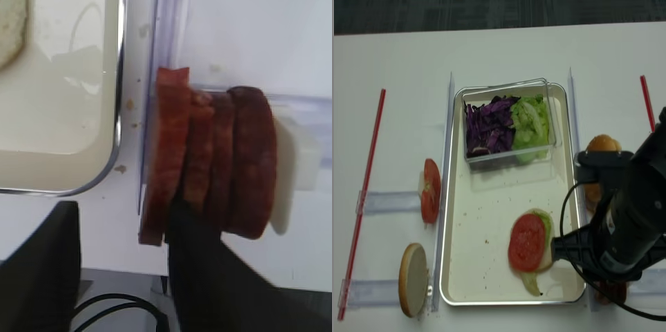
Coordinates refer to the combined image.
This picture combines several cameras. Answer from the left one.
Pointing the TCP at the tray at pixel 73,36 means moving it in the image up.
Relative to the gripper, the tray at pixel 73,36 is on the left.
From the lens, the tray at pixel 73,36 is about 18.1 centimeters away.
